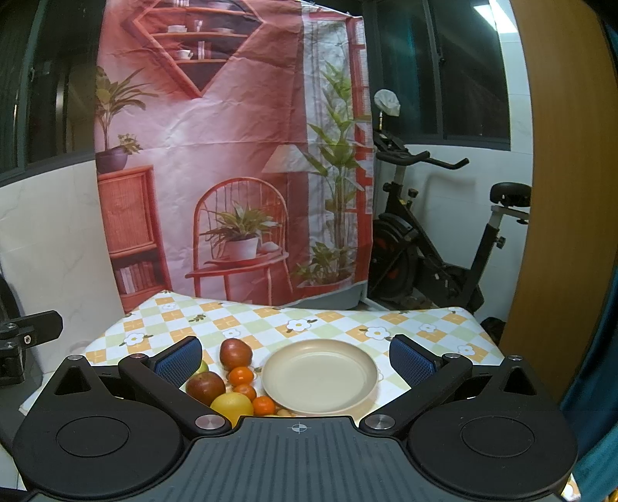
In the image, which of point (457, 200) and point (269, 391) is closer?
point (269, 391)

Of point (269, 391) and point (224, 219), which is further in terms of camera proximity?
point (224, 219)

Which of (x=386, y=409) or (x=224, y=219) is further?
(x=224, y=219)

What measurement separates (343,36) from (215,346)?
58.21 inches

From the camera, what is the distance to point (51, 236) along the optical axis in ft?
3.151

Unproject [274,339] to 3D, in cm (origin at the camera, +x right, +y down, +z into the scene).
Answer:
(-4.7, 14.8, 60.8)

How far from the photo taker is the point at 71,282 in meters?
1.065

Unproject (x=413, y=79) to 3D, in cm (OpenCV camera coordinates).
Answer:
(80.7, -131.0, 153.5)

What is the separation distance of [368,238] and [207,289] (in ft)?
2.847

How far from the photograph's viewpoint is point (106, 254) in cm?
112.3

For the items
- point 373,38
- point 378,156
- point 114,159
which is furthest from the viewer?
point 373,38

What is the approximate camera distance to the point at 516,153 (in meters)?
0.998

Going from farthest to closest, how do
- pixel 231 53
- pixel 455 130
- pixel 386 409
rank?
pixel 455 130, pixel 231 53, pixel 386 409

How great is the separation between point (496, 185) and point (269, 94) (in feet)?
3.161

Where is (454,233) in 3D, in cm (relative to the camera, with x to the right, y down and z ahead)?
(88.9, -21.0, 143.8)

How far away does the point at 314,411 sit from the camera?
405mm

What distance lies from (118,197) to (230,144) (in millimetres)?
461

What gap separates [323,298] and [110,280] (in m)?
1.072

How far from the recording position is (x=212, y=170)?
100.8 centimetres

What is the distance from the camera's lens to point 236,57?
889 mm

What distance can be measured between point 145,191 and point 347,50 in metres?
1.159

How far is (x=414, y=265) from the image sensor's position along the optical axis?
142.6 cm

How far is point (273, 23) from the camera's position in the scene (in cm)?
89.3
